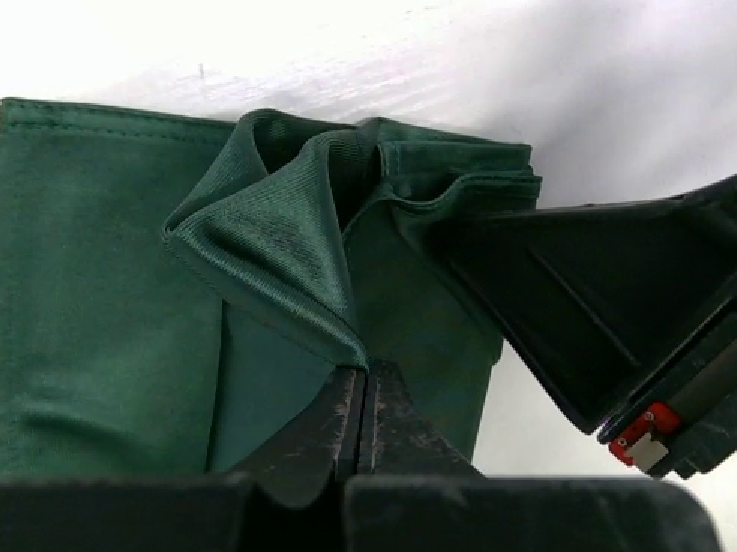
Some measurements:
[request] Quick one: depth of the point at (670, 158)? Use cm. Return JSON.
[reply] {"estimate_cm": 24.2}
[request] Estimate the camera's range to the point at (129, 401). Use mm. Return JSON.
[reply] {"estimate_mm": 179}
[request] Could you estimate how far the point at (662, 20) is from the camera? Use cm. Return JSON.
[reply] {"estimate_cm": 21.9}
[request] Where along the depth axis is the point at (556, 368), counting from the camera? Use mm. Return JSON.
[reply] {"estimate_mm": 166}
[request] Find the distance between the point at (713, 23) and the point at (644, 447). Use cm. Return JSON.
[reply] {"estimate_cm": 18.1}
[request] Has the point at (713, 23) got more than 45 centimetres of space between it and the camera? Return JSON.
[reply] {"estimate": false}
